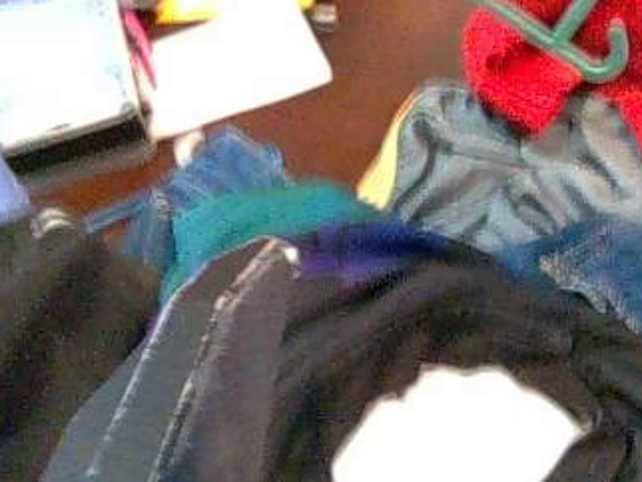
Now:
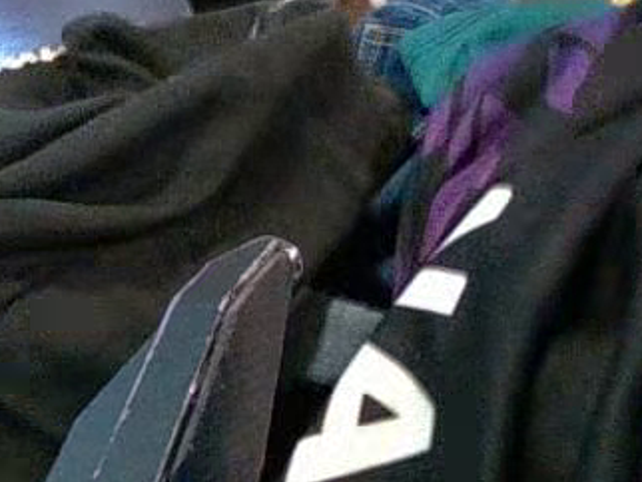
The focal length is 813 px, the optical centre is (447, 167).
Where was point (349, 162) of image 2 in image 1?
[101, 359]
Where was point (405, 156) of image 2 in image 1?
hidden
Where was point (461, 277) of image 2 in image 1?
out of view
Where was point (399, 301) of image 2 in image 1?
out of view
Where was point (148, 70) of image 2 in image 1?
out of view
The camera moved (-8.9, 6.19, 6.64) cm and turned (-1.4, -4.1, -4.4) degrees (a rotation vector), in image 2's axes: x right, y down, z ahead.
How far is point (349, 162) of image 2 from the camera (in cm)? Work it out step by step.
In image 1: (101, 359)
Lens distortion: small
Corrected for the turn = (101, 359) rotated by (1.4, 4.1, 4.4) degrees = (157, 309)
Disparity in x = 157 - 349 = -192 px
Pixels from centre = 157 - 447 = -290 px
Depth = (focal length * move right - pixels from centre * move ahead) / disparity = (813 * (-8.9) - (-290) * 6.64) / (-192) = (-7235.7 - (-1925.6)) / (-192) = -5310.1 / (-192) = 27.7 cm
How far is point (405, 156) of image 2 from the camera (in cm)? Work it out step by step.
In image 1: hidden, so can't triangulate
Depth by eye: about 30.2 cm
